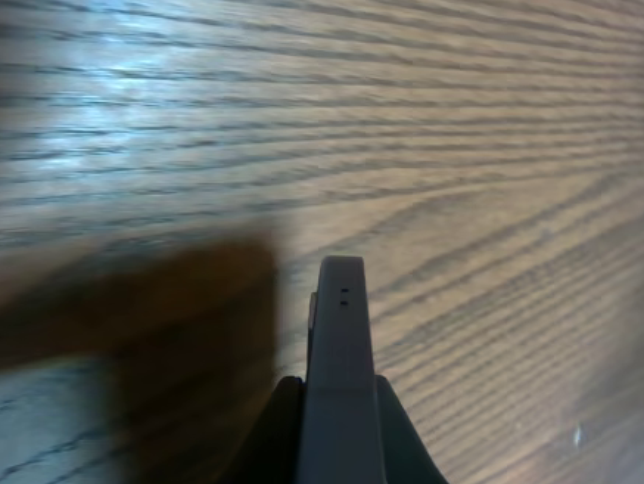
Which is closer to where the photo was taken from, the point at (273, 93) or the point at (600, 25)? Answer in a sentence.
The point at (273, 93) sits closer.
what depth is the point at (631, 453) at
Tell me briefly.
304 millimeters.
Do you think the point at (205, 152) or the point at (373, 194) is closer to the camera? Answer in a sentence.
That's the point at (205, 152).
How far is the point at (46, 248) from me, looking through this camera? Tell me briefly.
Roughly 83 millimeters.
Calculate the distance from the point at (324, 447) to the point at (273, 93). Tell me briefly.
68 millimeters
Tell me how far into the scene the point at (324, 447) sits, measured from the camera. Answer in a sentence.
The depth is 63 millimeters.
